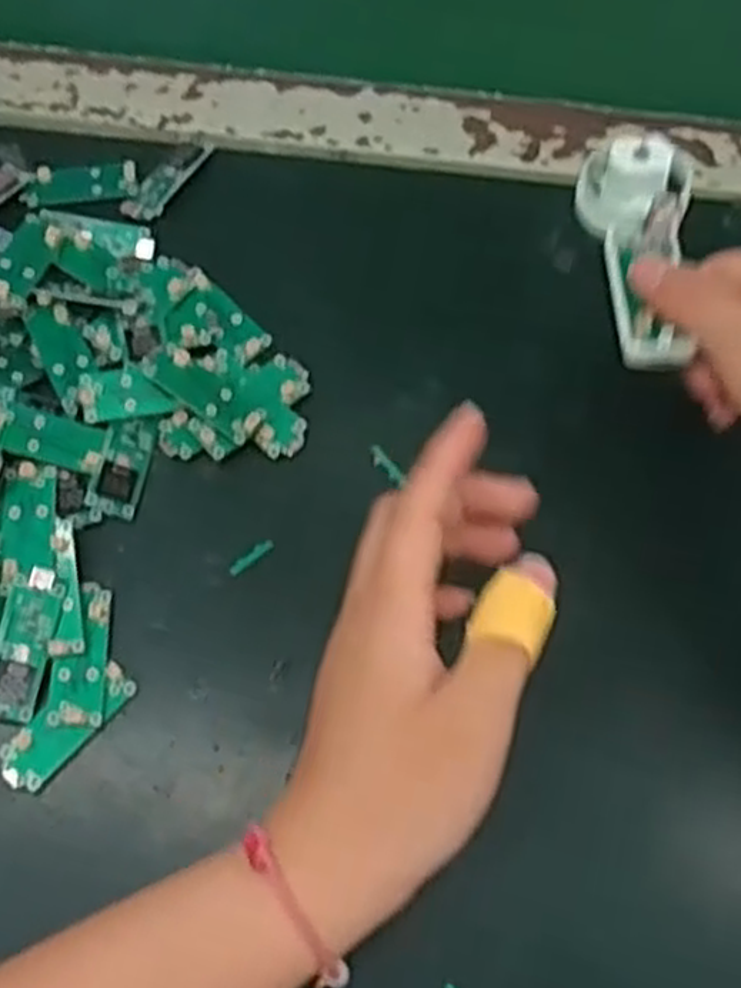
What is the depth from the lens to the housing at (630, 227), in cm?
36.3
